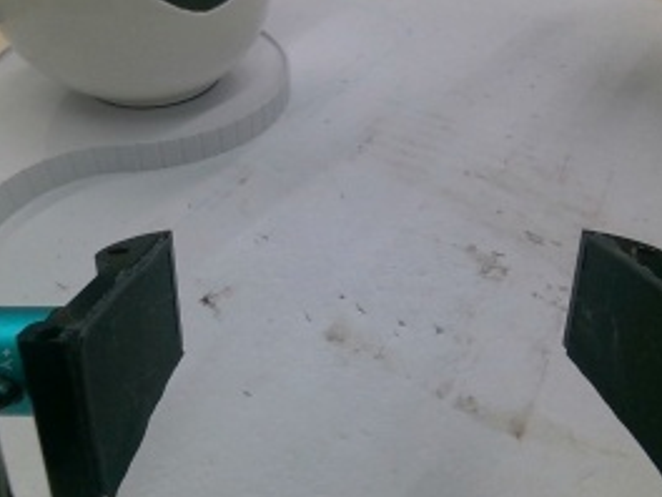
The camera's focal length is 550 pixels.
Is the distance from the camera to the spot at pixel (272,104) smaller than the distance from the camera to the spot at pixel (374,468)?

Nope.

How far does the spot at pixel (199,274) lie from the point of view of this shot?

About 21.9 cm.

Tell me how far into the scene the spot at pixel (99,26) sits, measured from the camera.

About 22.7 cm.

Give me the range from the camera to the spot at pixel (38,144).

About 25.5 cm.

